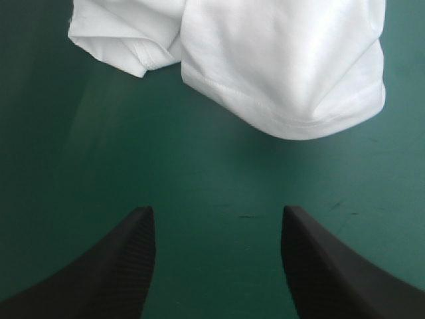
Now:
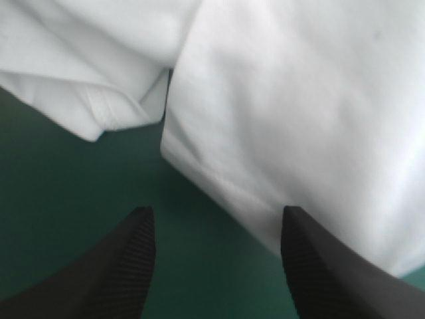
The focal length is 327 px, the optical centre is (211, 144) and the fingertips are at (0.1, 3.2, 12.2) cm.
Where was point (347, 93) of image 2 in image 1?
[276, 13]
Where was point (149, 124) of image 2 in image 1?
[175, 63]
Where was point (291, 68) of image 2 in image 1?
[247, 6]
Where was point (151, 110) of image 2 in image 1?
[175, 54]
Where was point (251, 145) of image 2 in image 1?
[232, 58]
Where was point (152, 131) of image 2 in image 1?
[174, 69]
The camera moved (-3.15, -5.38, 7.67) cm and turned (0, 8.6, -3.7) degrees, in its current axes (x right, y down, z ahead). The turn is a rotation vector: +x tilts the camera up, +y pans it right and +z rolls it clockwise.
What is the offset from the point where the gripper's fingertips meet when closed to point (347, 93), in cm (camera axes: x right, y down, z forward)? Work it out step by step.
In image 1: (276, 13)
Lens distortion: small
Without the rotation = (276, 13) rotated by (0, -8.6, 3.7) degrees = (234, 18)
Disparity in x = 234 - 347 = -113 px
Pixels from centre = 234 - 211 = 23 px
Depth = (focal length * move right - pixels from centre * move ahead) / disparity = (327 * (-3.15) - 23 * 7.67) / (-113) = (-1030.05 - 176.41) / (-113) = -1206.46 / (-113) = 10.7 cm
Right of the camera = (x - centre x) * depth / focal length = (347 - 211) * 10.7 / 327 = 4.5 cm
Down from the camera = (y - centre y) * depth / focal length = (93 - 144) * 10.7 / 327 = -1.7 cm
Offset = (right, down, depth) - fingertips = (4.5, -1.7, 10.7) - (0.1, 3.2, 12.2) = (4.4, -4.9, -1.5) cm
Would closing now pinch that exact spot? no
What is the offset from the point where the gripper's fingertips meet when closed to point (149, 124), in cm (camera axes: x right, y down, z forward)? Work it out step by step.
In image 1: (175, 63)
Lens distortion: small
Without the rotation = (175, 63) rotated by (0, -8.6, 3.7) degrees = (130, 57)
Disparity in y = 57 - 124 = -67 px
Pixels from centre = 57 - 144 = -87 px
Depth = (focal length * move down - pixels from centre * move ahead) / disparity = (327 * (-5.38) - (-87) * 7.67) / (-67) = (-1759.26 - (-667.29)) / (-67) = -1091.97 / (-67) = 16.3 cm
Right of the camera = (x - centre x) * depth / focal length = (149 - 211) * 16.3 / 327 = -3.1 cm
Down from the camera = (y - centre y) * depth / focal length = (124 - 144) * 16.3 / 327 = -1.0 cm
Offset = (right, down, depth) - fingertips = (-3.1, -1.0, 16.3) - (0.1, 3.2, 12.2) = (-3.2, -4.2, 4.1) cm
Would closing now pinch that exact spot? no
